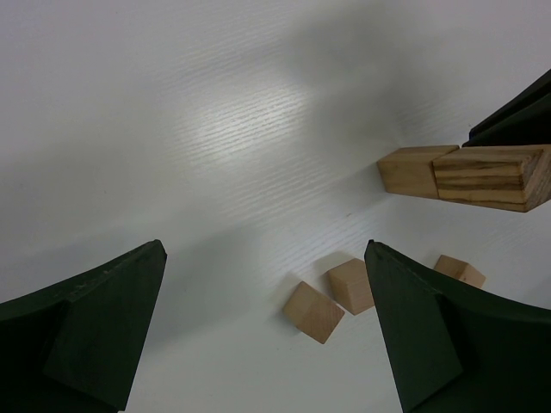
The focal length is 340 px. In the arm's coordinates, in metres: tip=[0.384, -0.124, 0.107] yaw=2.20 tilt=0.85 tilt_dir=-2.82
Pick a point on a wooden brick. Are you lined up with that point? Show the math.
Wooden brick: pixel (312, 311)
Where the gripper would land if lowered straight down: (223, 223)
Gap right in the picture ≈ 0.059 m
Gap up in the picture ≈ -0.065 m
Picture right, in the arm's axes = (cos(yaw), sin(yaw)) = (cos(2.20), sin(2.20)) = (-0.589, 0.808)
Picture up, in the arm's axes = (-sin(yaw), cos(yaw)) = (-0.808, -0.589)
Move = gap right × picture right + gap up × picture up = 0.059 × (-0.589, 0.808) + (-0.065) × (-0.808, -0.589) = (0.018, 0.086) m
Target = tip + move = (0.384, -0.124) + (0.018, 0.086) = (0.402, -0.038) m
Distance to move = √(0.018² + 0.086²) = 0.088 m
Lined up (within 0.02 m)? 0.088 ≥ 0.02, so no
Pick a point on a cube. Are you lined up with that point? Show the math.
Cube: pixel (460, 270)
Where the gripper would land if lowered straight down: (223, 223)
Gap right in the picture ≈ 0.204 m
Gap up in the picture ≈ -0.049 m
Picture right, in the arm's axes = (cos(yaw), sin(yaw)) = (cos(2.20), sin(2.20)) = (-0.589, 0.808)
Picture up, in the arm's axes = (-sin(yaw), cos(yaw)) = (-0.808, -0.589)
Move = gap right × picture right + gap up × picture up = 0.204 × (-0.589, 0.808) + (-0.049) × (-0.808, -0.589) = (-0.081, 0.194) m
Target = tip + move = (0.384, -0.124) + (-0.081, 0.194) = (0.303, 0.070) m
Distance to move = √((-0.081)² + 0.194²) = 0.210 m
Lined up (within 0.02 m)? 0.210 ≥ 0.02, so no
